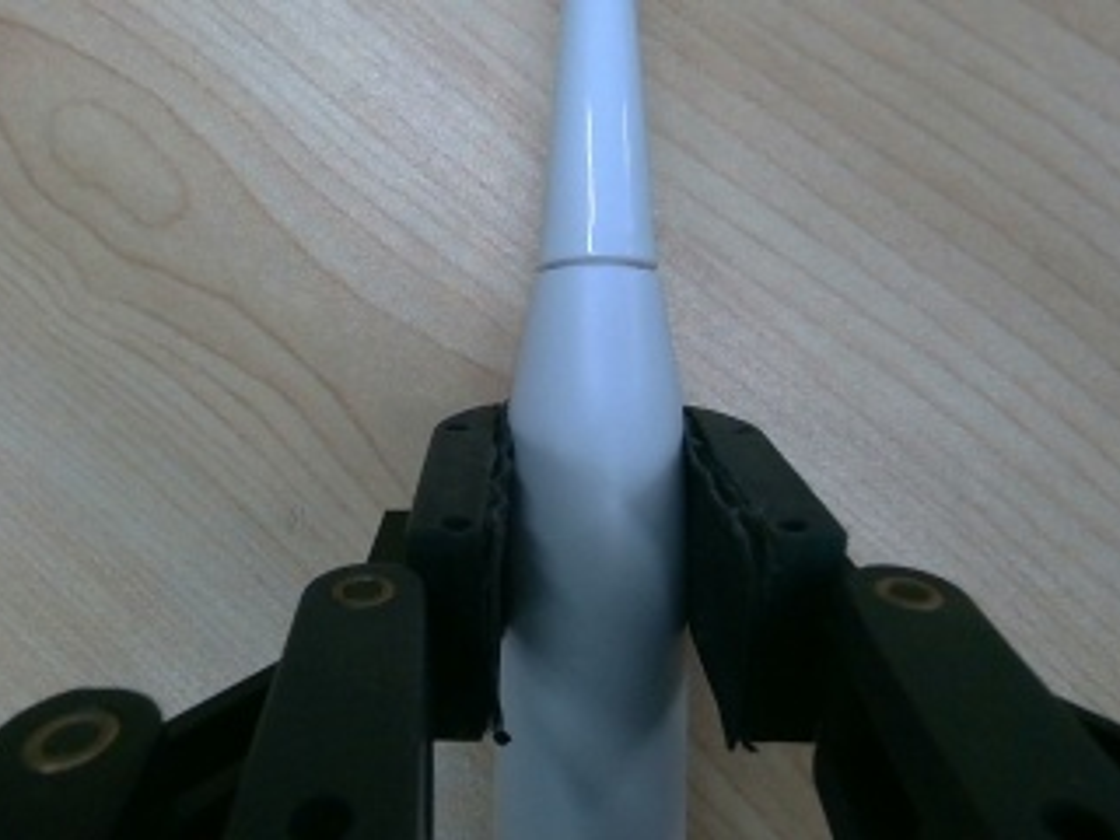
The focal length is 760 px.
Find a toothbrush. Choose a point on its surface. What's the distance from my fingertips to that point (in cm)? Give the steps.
Where the fingertips would meet: at (587, 463), depth ≈ 11.2 cm
Toothbrush: at (593, 390), depth ≈ 8.4 cm
Forward = object depth − fingertip depth = 8.4 − 11.2 = -2.8 cm
Right of the fingertips ≈ -0.2 cm
Down from the fingertips ≈ -1.0 cm
Total distance = √(forward² + right² + down²) = √((-2.8)² + (-0.2)² + (-1.0)²) = 3.0 cm
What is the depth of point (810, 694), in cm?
7.4
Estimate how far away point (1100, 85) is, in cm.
11.0
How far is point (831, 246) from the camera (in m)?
0.11
